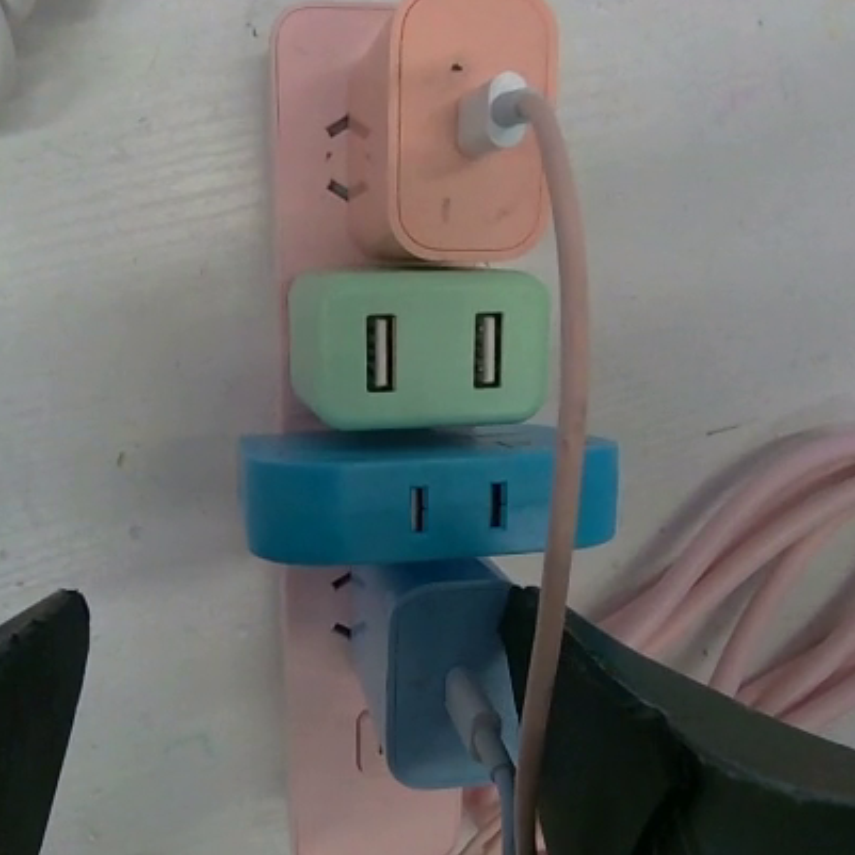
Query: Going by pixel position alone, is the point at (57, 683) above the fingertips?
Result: no
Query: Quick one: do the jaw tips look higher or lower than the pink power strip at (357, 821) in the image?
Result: higher
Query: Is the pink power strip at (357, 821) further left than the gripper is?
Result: no
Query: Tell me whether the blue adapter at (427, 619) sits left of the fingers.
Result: no
